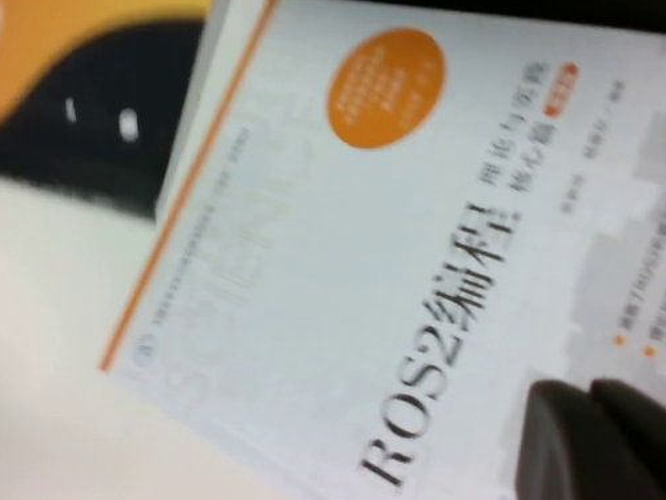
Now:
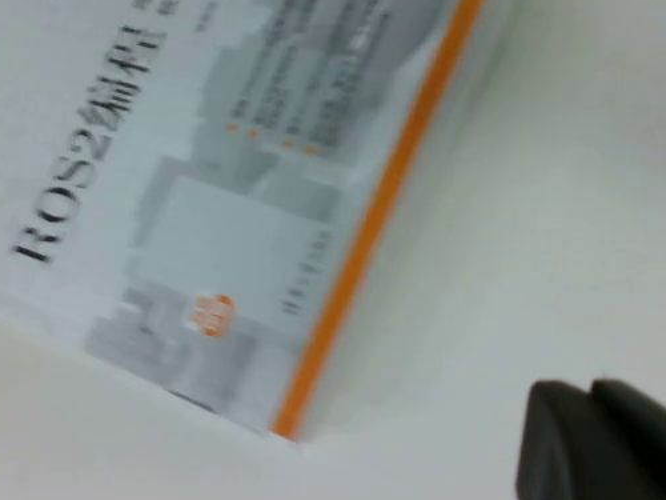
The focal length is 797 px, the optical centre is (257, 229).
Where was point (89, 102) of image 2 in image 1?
[435, 293]
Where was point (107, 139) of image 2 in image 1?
[457, 340]
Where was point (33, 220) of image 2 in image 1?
[381, 432]
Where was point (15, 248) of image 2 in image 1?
[363, 463]
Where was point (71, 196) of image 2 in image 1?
[420, 407]
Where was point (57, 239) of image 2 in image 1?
[409, 459]
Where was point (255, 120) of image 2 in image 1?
[650, 333]
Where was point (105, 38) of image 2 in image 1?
[449, 217]
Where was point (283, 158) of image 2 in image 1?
out of view
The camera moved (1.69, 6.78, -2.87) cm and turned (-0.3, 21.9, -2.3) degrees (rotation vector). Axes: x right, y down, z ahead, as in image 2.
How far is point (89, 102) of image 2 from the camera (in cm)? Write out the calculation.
In image 1: (435, 293)
Lens distortion: small
With the camera's turn undone = (435, 293) rotated by (0.3, -21.9, 2.3) degrees = (124, 289)
Shift in y = 289 − 102 = 187 px
Pixels from centre = 289 − 229 = 60 px
Depth = (focal length × move down − pixels from centre × move ahead) / shift = (797 × 6.78 − 60 × (-2.87)) / 187 = (5403.66 − (-172.2)) / 187 = 5575.86 / 187 = 29.8 cm
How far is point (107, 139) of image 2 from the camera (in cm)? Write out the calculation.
In image 1: (457, 340)
Lens distortion: small
With the camera's turn undone = (457, 340) rotated by (0.3, -21.9, 2.3) degrees = (143, 335)
Shift in y = 335 − 139 = 196 px
Pixels from centre = 335 − 229 = 106 px
Depth = (focal length × move down − pixels from centre × move ahead) / shift = (797 × 6.78 − 106 × (-2.87)) / 196 = (5403.66 − (-304.22)) / 196 = 5707.88 / 196 = 29.1 cm
